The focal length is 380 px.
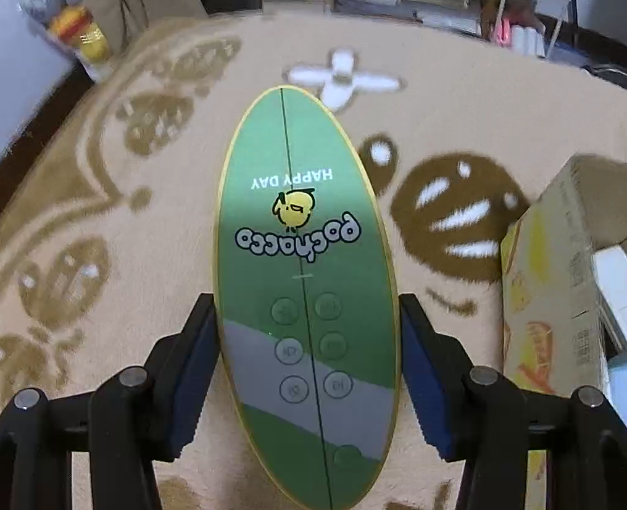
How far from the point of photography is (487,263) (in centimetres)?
26.2

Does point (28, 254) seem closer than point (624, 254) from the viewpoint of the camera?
No

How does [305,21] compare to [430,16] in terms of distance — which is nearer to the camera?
[305,21]

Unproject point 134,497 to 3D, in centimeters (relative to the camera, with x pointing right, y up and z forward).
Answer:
(-2.9, -4.1, 4.8)

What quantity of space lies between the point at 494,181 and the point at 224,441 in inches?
11.11

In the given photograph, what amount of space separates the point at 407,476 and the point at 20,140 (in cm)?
125.9

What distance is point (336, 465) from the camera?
104 millimetres

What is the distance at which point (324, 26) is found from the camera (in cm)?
40.2

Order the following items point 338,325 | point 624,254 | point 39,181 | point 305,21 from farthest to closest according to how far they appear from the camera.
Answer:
point 305,21, point 39,181, point 624,254, point 338,325

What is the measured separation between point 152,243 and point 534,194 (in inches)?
12.43

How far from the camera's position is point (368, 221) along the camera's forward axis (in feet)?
0.377

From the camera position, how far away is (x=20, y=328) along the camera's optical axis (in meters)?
0.264

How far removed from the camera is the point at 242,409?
4.25 inches

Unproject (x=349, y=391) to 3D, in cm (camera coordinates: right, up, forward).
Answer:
(1.0, -4.0, 10.6)

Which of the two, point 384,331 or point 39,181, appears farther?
point 39,181

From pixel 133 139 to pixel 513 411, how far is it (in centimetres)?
39.0

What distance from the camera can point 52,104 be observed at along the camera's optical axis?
0.948 m

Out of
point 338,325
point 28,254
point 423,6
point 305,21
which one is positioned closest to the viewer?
point 338,325

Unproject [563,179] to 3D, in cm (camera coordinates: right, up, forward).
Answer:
(13.4, 3.6, 17.0)

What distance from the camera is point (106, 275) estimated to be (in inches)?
10.72

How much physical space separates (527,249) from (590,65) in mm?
1312

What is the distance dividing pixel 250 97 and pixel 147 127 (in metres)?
0.113

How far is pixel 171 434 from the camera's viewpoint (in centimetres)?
6.9
